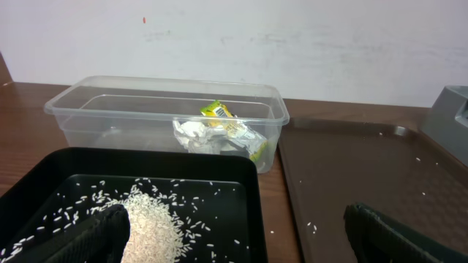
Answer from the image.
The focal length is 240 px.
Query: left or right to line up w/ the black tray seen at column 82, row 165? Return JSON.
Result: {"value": "left"}
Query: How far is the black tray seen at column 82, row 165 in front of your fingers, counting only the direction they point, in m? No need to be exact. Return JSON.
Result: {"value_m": 0.20}
